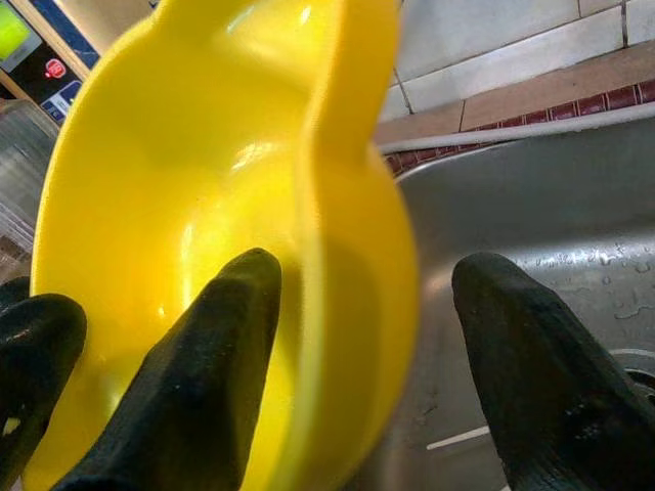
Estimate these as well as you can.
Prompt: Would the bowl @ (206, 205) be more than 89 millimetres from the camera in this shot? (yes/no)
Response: yes

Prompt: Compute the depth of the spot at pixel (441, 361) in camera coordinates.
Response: 390 millimetres

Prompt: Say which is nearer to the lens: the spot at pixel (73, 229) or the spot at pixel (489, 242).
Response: the spot at pixel (73, 229)

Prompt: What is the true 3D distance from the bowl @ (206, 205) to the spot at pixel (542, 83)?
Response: 342 millimetres

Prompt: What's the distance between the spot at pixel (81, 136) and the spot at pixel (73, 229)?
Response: 31 millimetres

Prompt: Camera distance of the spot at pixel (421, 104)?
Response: 425 millimetres

